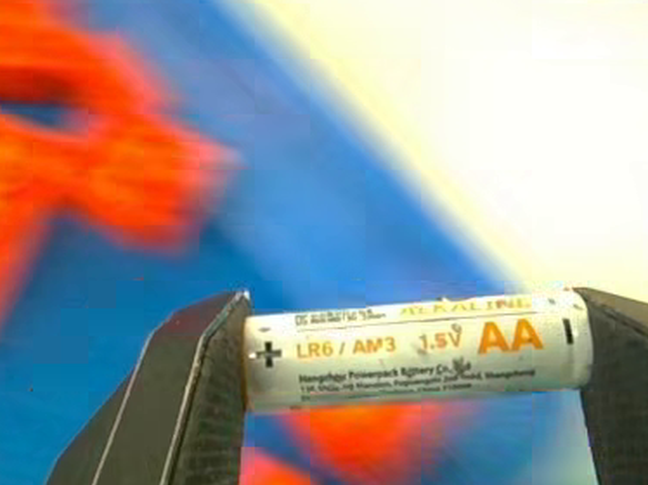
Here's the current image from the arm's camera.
Tell me the distance from the viewpoint to the battery @ x=418, y=349. Answer in a sentence. Answer: Seen from the camera, the battery @ x=418, y=349 lies at a depth of 4 in.
Between the point at x=633, y=433 and the battery @ x=418, y=349, what's the distance? Answer in a sentence. Answer: The distance from the point at x=633, y=433 to the battery @ x=418, y=349 is 1 in.
Depth estimate for the point at x=194, y=201, please. Answer in a sentence. Answer: In camera coordinates, the point at x=194, y=201 has a depth of 8 in.
Is the point at x=11, y=238 farther from the camera than the point at x=588, y=290, or is it the other way around? Answer in a sentence. Answer: Of the two, the point at x=11, y=238 and the point at x=588, y=290, the farther is the point at x=11, y=238.
Work out how far the point at x=21, y=252 is from the camera's viewpoint. Answer in a sentence. Answer: The point at x=21, y=252 has a depth from the camera of 7 in.
Which object, the point at x=122, y=156 or the point at x=633, y=433, has more distance to the camera? Answer in a sentence. Answer: In this photo, of the point at x=122, y=156 and the point at x=633, y=433, the more distant one is the point at x=122, y=156.
